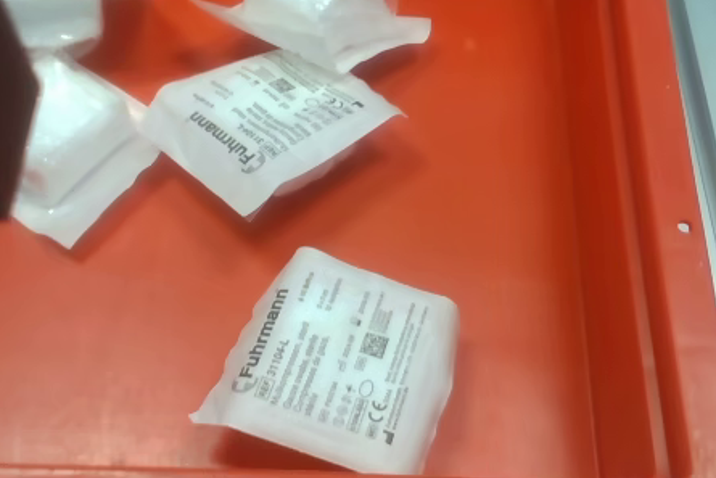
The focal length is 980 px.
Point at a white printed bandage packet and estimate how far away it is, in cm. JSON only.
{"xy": [338, 375], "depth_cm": 32.9}
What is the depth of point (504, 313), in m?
0.379
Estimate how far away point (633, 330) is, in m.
0.316
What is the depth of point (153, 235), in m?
0.389
